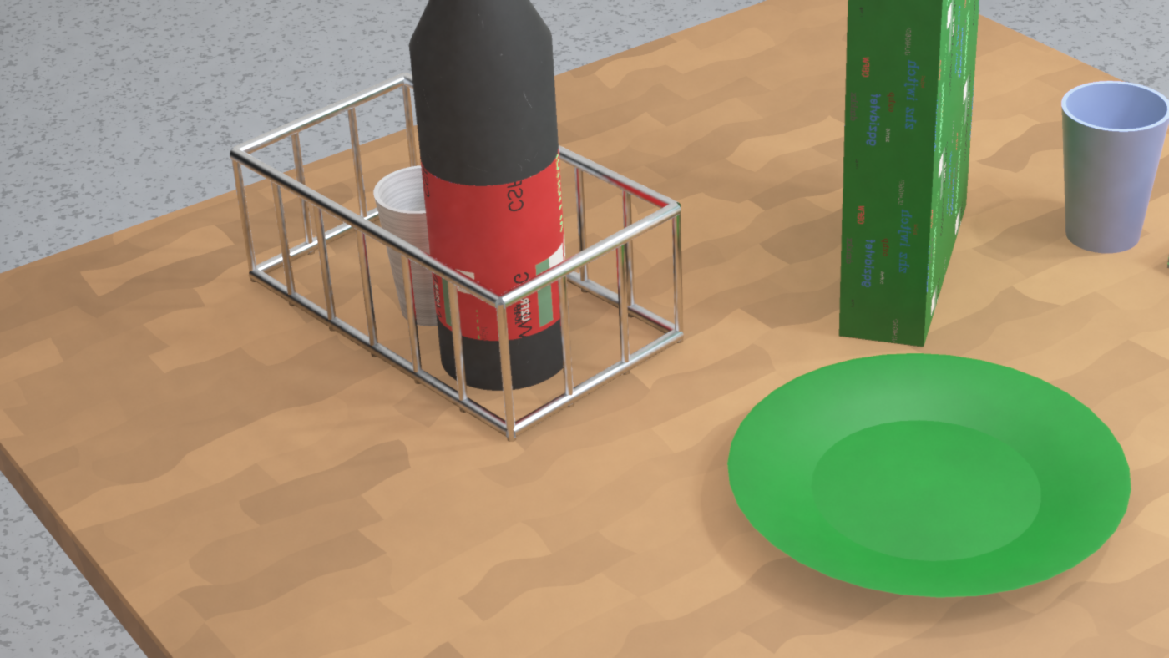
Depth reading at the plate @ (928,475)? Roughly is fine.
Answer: About 1.3 m
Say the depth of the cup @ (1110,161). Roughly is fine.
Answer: About 1.4 m
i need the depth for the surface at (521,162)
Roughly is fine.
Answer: About 1.3 m
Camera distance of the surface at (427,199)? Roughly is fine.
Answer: About 1.3 m
